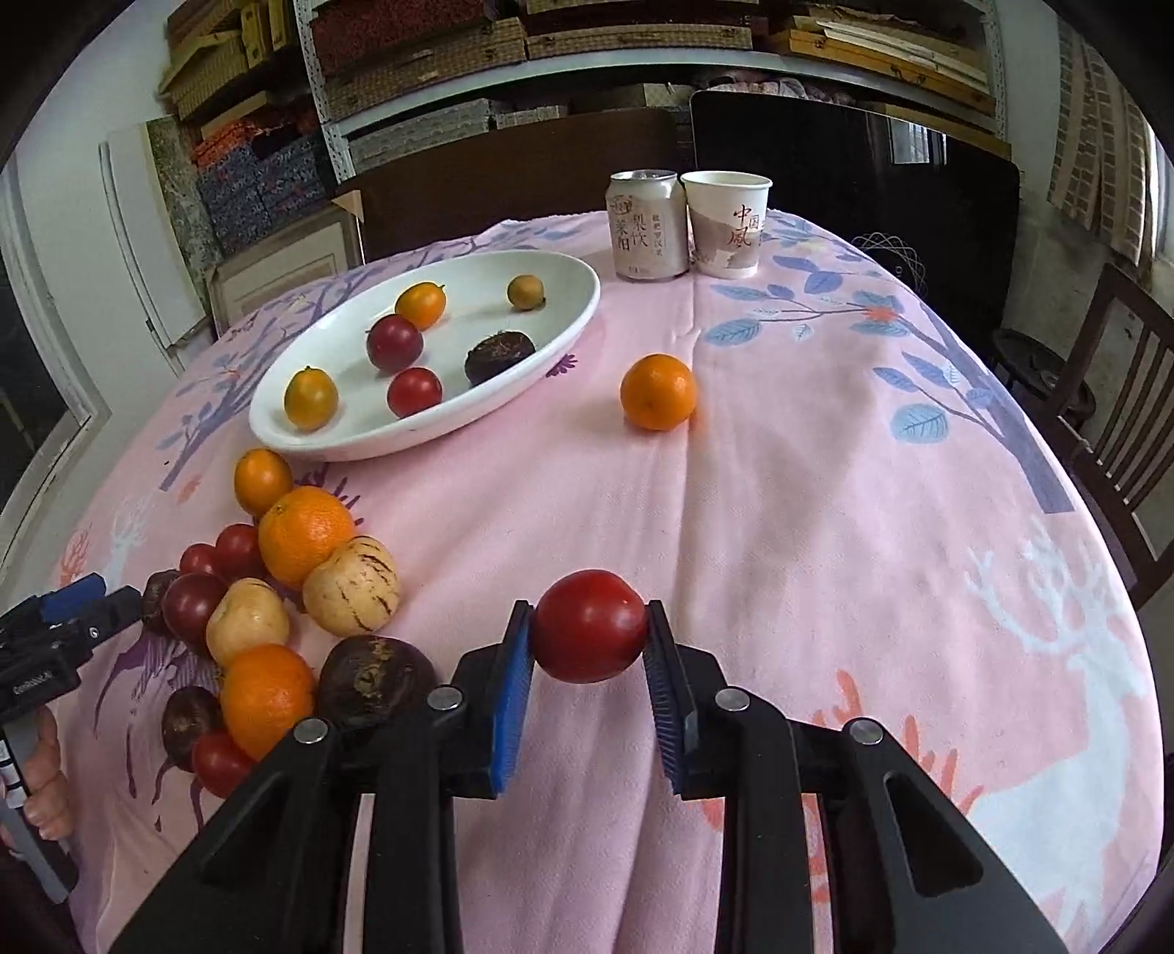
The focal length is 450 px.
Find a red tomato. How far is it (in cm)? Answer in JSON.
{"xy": [588, 630], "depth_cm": 10.5}
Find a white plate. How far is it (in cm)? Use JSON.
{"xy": [454, 339], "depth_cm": 30.5}
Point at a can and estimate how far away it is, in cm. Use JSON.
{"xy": [646, 200], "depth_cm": 28.7}
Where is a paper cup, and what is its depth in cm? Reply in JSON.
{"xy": [727, 203], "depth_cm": 27.1}
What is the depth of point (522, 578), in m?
0.172
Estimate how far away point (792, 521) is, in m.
0.164
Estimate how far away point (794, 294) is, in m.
0.288
